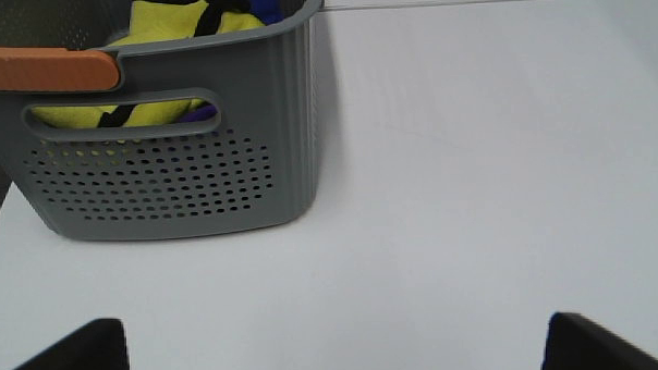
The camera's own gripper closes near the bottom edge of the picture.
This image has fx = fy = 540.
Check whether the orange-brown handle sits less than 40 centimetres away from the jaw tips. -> yes
